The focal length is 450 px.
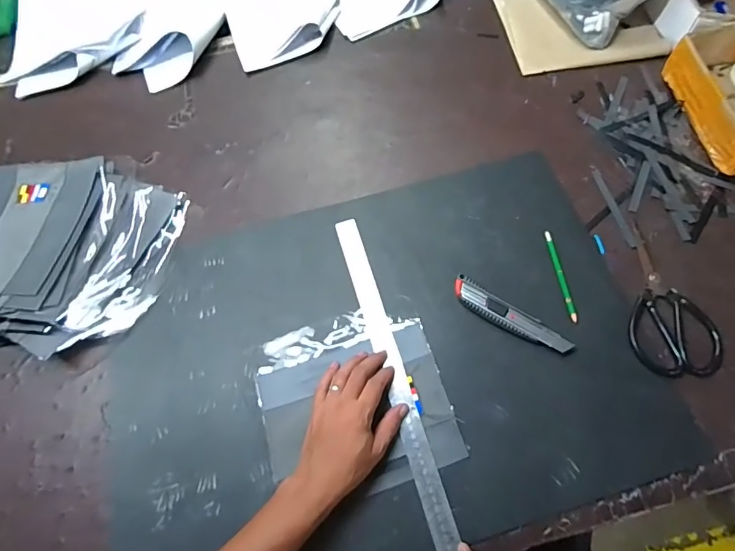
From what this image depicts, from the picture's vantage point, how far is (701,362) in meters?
0.523

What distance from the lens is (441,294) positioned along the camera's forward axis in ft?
1.971

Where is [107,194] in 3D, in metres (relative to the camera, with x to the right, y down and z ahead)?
(-0.385, -0.121, 0.705)

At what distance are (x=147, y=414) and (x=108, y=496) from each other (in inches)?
3.73

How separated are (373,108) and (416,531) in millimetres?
641

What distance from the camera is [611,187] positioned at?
0.651 m

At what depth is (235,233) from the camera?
2.240 ft

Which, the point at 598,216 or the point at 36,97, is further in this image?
the point at 36,97

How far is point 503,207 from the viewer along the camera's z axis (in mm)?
648

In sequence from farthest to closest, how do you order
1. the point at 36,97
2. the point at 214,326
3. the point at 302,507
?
the point at 36,97 > the point at 214,326 > the point at 302,507

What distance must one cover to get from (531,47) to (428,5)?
8.67 inches

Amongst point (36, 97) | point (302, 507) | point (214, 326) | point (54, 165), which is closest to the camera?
point (302, 507)

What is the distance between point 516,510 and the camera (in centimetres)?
48.3

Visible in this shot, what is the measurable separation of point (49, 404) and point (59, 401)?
0.011 metres

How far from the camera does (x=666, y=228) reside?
609 millimetres

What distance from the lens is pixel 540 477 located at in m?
0.493

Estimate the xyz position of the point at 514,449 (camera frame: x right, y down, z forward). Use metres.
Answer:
(0.172, 0.202, 0.507)

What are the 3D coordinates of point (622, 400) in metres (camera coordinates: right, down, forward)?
(0.311, 0.153, 0.522)

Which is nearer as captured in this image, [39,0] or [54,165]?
[54,165]

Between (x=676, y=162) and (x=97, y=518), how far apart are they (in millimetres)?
926

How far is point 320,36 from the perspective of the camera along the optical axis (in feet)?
2.763

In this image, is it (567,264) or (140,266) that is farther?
(140,266)

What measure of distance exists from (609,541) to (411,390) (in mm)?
964
